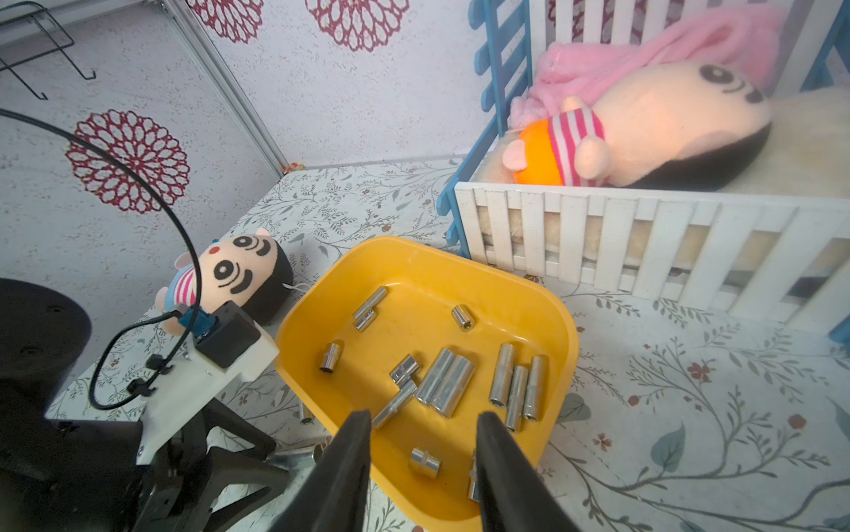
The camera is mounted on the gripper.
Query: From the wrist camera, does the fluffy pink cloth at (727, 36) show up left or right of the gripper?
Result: Right.
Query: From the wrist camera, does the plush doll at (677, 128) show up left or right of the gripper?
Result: Right.
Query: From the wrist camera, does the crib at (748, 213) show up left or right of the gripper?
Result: Right.
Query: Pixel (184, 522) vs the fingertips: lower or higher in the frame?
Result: Lower.
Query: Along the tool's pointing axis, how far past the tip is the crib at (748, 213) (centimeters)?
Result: About 11.4 centimeters.
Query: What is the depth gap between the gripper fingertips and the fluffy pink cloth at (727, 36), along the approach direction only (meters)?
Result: About 0.228 meters.
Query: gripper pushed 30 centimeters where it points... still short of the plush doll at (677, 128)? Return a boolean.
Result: False
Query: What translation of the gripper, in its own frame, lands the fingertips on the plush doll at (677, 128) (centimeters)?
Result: 17.8 centimeters to the right / 7.2 centimeters up / 16.3 centimeters forward.
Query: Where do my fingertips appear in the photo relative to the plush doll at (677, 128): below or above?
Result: Below.
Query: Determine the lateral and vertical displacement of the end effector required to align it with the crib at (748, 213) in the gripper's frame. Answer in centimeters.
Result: 20.0 centimeters to the right / 3.0 centimeters up.
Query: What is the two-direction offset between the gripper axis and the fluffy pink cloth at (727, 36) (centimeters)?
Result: 24.5 centimeters to the right / 13.2 centimeters up.
